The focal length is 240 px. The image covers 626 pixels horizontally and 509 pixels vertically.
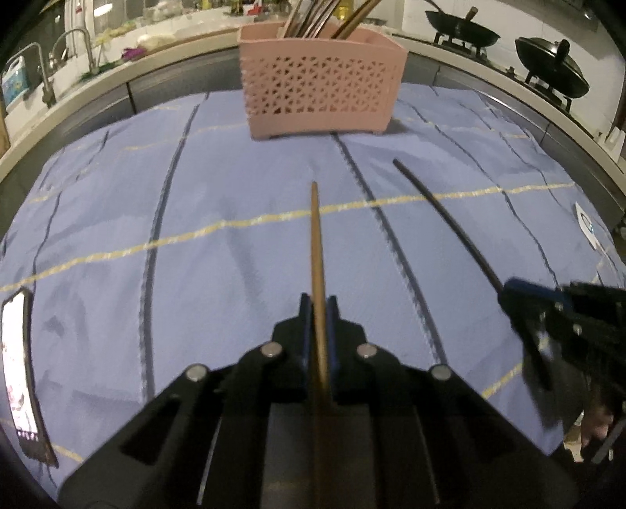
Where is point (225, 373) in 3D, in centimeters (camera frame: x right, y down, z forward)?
(-3.1, 4.3, 7.0)

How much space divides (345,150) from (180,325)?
19.8 centimetres

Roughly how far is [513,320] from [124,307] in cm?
25.8

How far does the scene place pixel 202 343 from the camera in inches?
4.28

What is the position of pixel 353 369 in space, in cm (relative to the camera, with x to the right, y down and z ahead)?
(1.2, 4.0, 7.1)

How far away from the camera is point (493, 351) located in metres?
0.116

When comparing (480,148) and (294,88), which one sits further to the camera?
(480,148)

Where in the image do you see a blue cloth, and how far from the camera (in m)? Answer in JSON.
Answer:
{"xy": [234, 274], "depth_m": 0.134}

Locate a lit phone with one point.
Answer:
[19,371]

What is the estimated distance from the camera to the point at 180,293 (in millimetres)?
122

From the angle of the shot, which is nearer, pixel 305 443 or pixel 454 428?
pixel 454 428

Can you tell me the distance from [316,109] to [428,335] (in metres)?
0.212

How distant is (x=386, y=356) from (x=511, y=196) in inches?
10.20

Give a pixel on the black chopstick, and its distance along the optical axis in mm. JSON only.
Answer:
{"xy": [442, 211], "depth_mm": 179}

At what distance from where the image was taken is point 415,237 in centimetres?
16.2

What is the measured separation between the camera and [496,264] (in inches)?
6.04

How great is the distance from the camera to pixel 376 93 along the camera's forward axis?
0.204m

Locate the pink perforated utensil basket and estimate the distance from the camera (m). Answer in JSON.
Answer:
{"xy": [321, 93], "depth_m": 0.193}

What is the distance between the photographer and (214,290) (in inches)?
4.99

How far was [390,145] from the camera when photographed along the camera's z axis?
0.230 m

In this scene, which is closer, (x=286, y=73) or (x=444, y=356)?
(x=444, y=356)

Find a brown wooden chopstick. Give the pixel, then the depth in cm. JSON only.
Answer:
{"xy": [317, 243], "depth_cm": 14.6}
